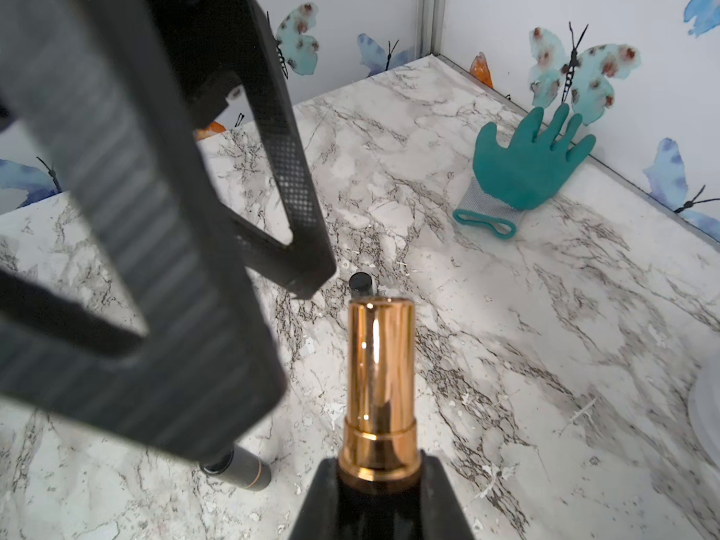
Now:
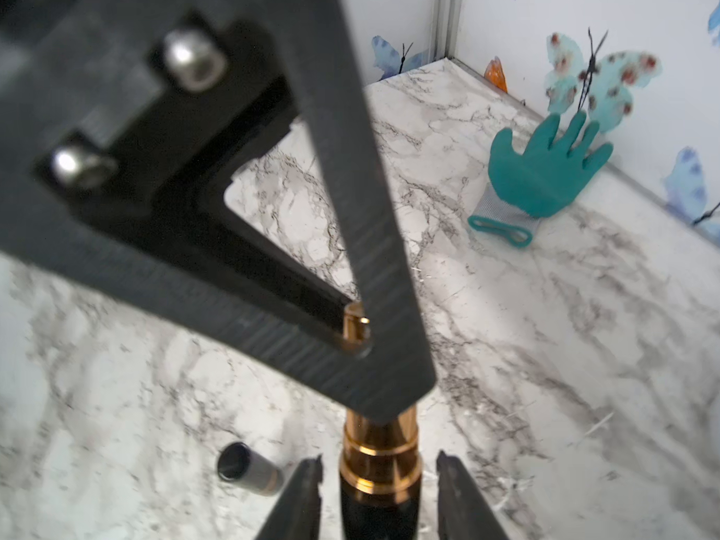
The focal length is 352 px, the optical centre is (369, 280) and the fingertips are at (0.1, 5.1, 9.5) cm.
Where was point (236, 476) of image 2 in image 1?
[219, 470]
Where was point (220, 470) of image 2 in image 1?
[205, 466]
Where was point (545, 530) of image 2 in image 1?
[528, 516]
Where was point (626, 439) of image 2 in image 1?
[609, 425]
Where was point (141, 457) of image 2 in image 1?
[128, 456]
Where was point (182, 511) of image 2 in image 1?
[170, 508]
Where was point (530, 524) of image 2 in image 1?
[514, 510]
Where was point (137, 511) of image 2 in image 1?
[125, 509]
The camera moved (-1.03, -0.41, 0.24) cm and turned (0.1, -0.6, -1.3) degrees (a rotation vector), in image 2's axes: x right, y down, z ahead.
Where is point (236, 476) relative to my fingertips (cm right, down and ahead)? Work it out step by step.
Same point in image 1: (219, 470)
Lens distortion: small
With the camera's turn undone = (219, 470) rotated by (-0.1, 0.6, 1.3) degrees = (219, 467)
Parallax in x = 219 - 236 = -17 px
Pixels from centre = 219 - 369 = -150 px
Depth = (focal length · move right - pixels from centre · move ahead) / parallax = (352 · (-1.03) - (-150) · 0.24) / (-17) = (-362.56 - (-36)) / (-17) = -326.56 / (-17) = 19.2 cm
Right of the camera ≈ -7.3 cm
Down from the camera ≈ 10.0 cm
From the fingertips = (right, down, depth) - fingertips = (-7.3, 10.0, 19.2) - (0.1, 5.1, 9.5) = (-7.4, 4.9, 9.7) cm
Is that point where the fingertips would close? no
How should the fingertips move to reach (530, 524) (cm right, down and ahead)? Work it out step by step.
Same point in image 1: (514, 510)
Lens distortion: small
With the camera's turn undone = (514, 510) rotated by (-0.1, 0.6, 1.3) degrees = (513, 515)
Parallax in x = 513 - 530 = -17 px
Pixels from centre = 513 - 369 = 144 px
Depth = (focal length · move right - pixels from centre · move ahead) / parallax = (352 · (-1.03) - 144 · 0.24) / (-17) = (-362.56 - 34.56) / (-17) = -397.12 / (-17) = 23.4 cm
Right of the camera ≈ 10.7 cm
Down from the camera ≈ 15.2 cm
From the fingertips = (right, down, depth) - fingertips = (10.7, 15.2, 23.4) - (0.1, 5.1, 9.5) = (10.6, 10.1, 13.9) cm
Is that point where the fingertips would close? no
